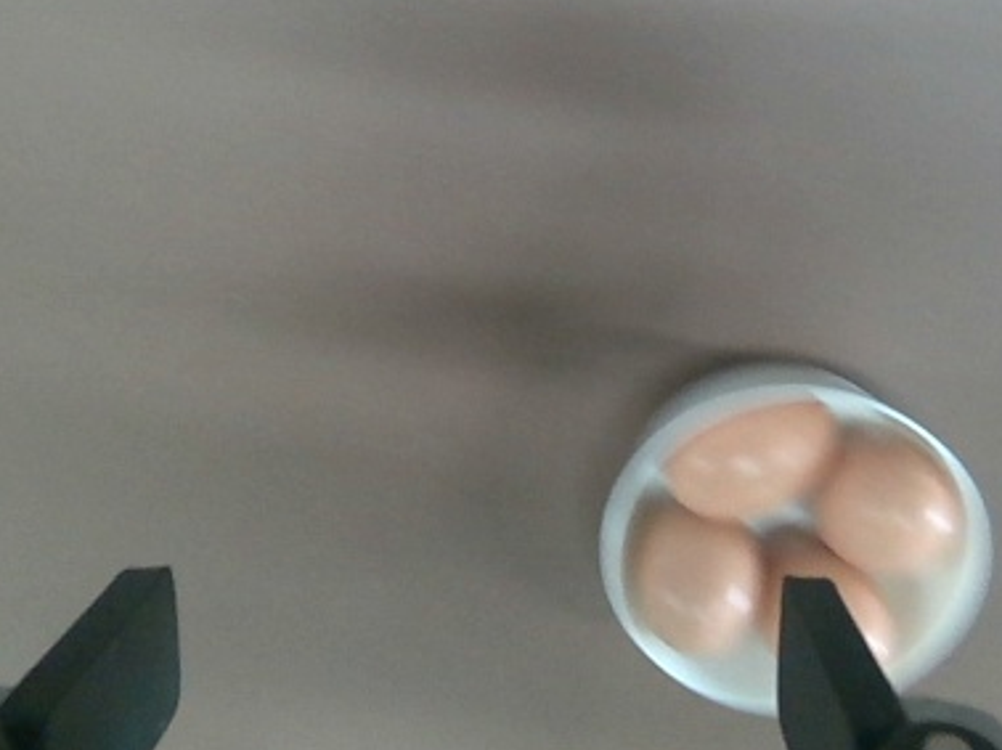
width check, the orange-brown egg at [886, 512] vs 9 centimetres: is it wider No.
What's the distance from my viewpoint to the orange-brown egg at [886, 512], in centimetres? 31.9
